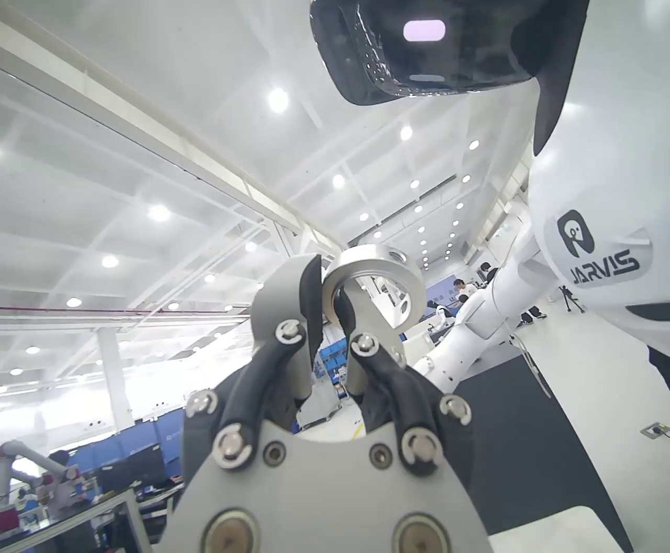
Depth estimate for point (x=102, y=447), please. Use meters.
4.290 m

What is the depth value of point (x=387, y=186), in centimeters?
673.9 cm

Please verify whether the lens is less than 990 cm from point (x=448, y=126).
yes

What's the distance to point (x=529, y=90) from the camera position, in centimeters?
505.8 cm

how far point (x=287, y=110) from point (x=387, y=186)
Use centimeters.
349.9 cm

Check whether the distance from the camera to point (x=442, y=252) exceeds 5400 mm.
yes

